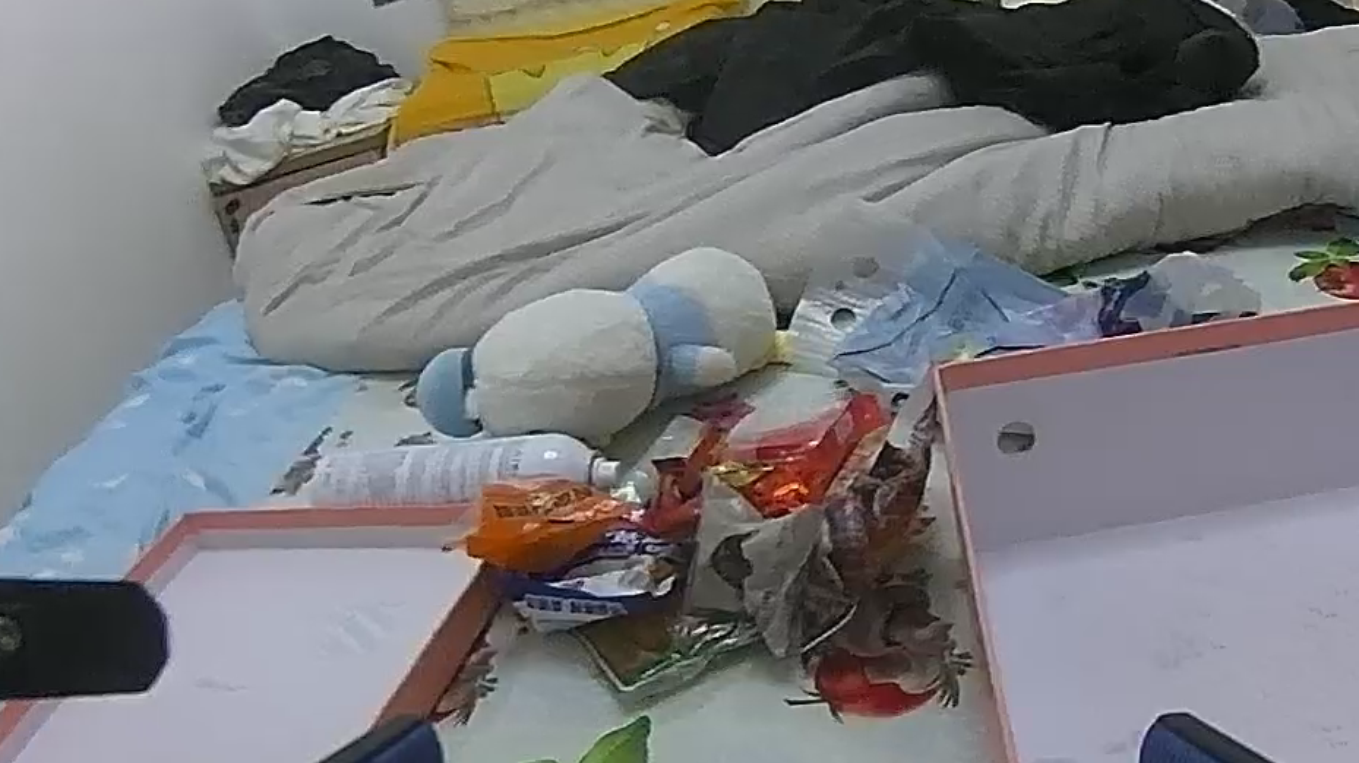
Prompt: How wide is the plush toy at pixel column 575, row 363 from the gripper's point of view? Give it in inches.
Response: 4.0

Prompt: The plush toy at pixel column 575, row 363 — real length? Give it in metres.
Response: 0.261

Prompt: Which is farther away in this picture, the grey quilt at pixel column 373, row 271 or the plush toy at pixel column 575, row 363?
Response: grey quilt

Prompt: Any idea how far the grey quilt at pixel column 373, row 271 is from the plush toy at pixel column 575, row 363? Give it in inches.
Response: 20.1

